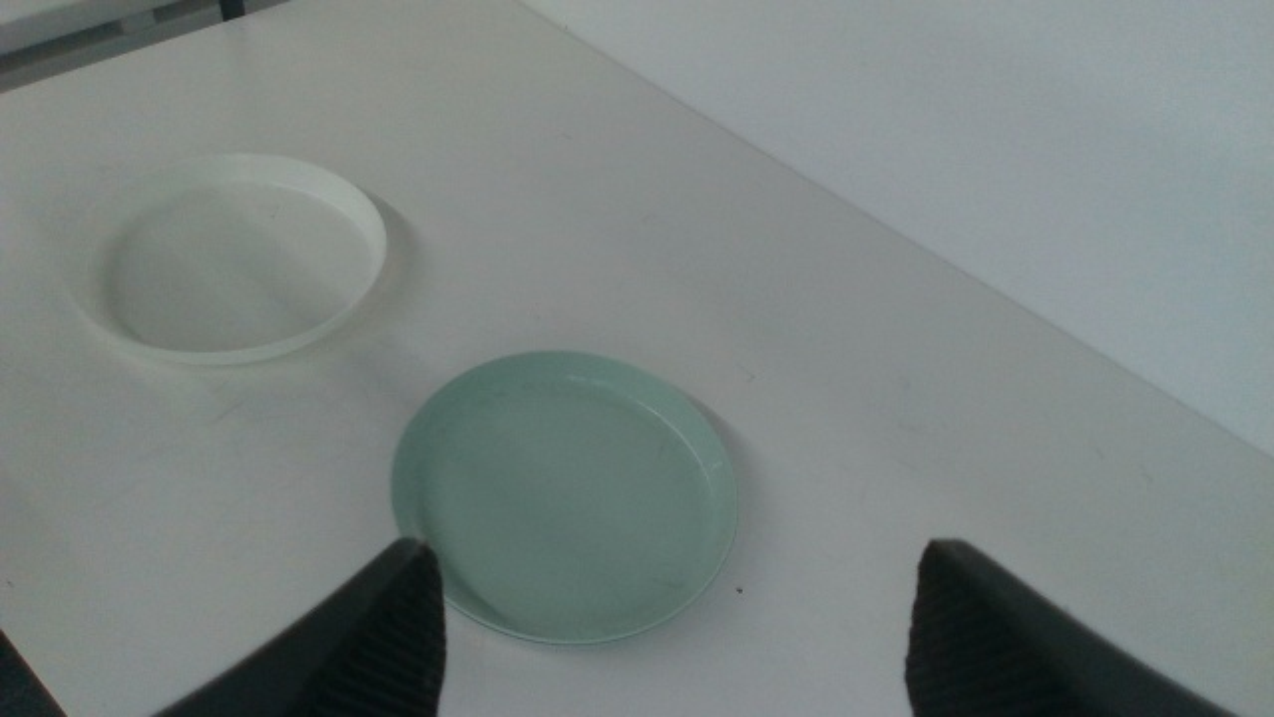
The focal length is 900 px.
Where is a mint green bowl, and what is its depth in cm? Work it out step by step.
Position in the image: (568, 498)
Opposite edges: (393, 497), (735, 497)
Span in the image = 735 - 393 = 342 px
Real span ≈ 18.5 cm
Depth = focal length · real span / span in the image = 900 · 18.5 / 342 = 48.7 cm
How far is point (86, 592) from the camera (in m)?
0.439
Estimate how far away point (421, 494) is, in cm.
48.6
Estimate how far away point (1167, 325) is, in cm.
59.9
